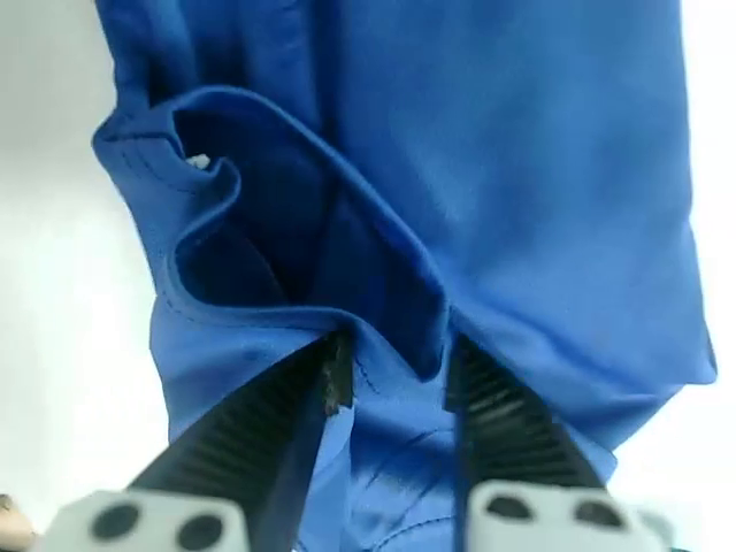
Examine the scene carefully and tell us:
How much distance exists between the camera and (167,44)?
4.99 inches

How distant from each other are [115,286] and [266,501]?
11.1 cm

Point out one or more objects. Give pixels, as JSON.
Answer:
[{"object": "blue shirt", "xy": [460, 173]}]

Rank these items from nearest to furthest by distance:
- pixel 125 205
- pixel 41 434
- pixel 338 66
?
pixel 338 66, pixel 125 205, pixel 41 434

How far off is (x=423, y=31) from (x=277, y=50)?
36mm

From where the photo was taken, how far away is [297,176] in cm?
13.7

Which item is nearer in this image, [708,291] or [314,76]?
[314,76]

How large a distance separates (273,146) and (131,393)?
0.105 metres

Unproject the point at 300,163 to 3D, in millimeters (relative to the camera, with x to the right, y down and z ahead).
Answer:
(-21, -29, 135)

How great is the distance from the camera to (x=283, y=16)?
12.4 centimetres

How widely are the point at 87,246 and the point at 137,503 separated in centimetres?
10.8

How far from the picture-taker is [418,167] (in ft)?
0.421

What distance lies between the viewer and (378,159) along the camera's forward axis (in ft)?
0.423

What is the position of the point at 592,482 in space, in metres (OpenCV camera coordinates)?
(0.034, 0.033, 0.083)

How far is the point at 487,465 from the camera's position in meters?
0.087

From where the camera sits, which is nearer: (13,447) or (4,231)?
(4,231)

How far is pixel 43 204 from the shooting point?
153mm

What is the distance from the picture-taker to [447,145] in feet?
0.417
